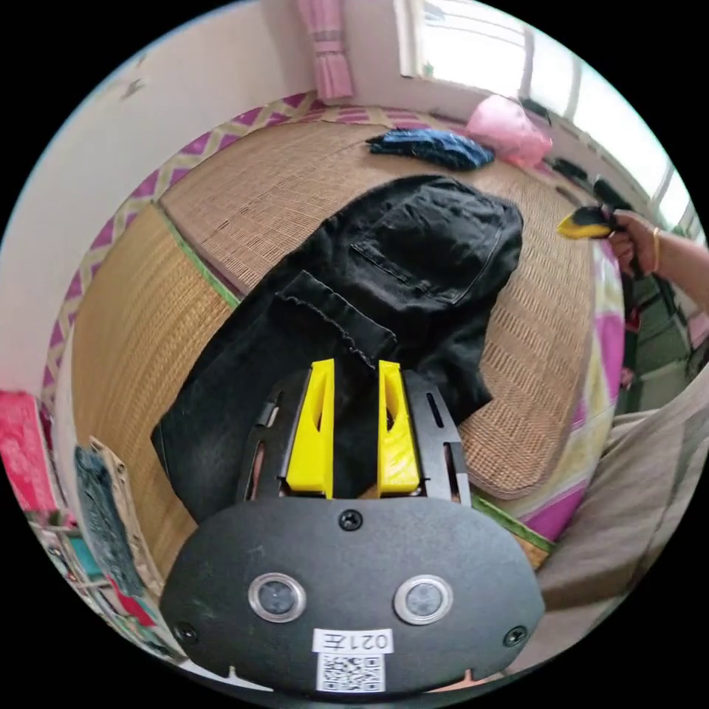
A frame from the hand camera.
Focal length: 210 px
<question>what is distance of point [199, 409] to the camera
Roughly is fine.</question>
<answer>0.25m</answer>
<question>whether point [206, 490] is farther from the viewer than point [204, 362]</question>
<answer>No</answer>
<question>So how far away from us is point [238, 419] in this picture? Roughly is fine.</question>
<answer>0.24m</answer>
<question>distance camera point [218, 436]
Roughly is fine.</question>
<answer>0.24m</answer>
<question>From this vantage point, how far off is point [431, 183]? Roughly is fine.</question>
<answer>0.36m</answer>
